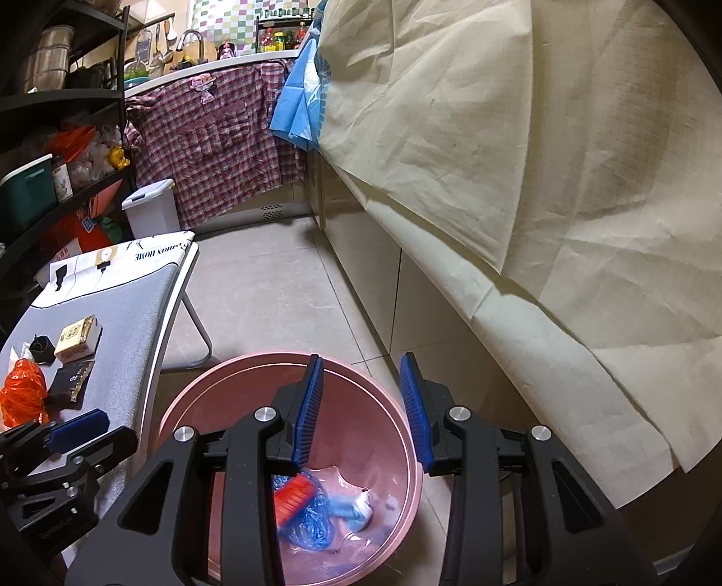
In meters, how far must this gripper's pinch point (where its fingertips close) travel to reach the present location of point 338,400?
0.19

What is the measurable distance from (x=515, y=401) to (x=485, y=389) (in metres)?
0.04

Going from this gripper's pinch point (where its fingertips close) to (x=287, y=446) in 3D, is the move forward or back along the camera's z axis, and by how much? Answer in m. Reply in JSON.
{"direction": "back", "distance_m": 0.062}

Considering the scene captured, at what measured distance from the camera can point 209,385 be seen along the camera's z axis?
258 millimetres

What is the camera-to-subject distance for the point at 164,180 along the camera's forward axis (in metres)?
0.89

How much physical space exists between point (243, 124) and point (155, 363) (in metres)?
1.09

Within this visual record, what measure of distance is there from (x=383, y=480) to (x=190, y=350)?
59.2 cm

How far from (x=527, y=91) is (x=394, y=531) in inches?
11.05

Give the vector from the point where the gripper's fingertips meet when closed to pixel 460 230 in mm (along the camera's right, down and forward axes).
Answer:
(57, -74, 23)

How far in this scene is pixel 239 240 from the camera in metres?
1.14

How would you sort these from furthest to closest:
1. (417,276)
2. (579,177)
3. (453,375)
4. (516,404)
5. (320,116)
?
(320,116) > (417,276) > (453,375) > (516,404) > (579,177)

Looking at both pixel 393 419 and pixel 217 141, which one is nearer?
pixel 393 419

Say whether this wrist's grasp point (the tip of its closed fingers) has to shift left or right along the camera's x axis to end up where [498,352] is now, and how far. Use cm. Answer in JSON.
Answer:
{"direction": "right", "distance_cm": 7.2}

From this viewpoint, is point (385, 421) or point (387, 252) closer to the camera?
point (385, 421)

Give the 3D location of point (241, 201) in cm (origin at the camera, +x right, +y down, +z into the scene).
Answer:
(-54.1, -42.7, 112.2)

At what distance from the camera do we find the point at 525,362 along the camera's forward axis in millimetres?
111

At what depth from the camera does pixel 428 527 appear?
13.01 inches

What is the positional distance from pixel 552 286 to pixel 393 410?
0.19m

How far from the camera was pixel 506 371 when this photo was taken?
0.421 feet

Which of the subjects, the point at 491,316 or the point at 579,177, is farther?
the point at 491,316

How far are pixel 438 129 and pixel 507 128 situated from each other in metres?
0.06

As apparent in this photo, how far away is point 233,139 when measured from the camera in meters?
0.95

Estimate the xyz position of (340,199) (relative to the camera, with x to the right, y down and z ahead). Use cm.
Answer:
(-5.2, -23.9, 65.6)

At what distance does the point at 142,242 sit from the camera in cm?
40.8

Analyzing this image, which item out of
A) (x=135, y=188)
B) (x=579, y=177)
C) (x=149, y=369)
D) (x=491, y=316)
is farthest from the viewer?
(x=135, y=188)

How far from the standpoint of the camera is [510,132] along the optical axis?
0.10 metres

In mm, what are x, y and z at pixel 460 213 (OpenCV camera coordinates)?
(58, -48, 148)
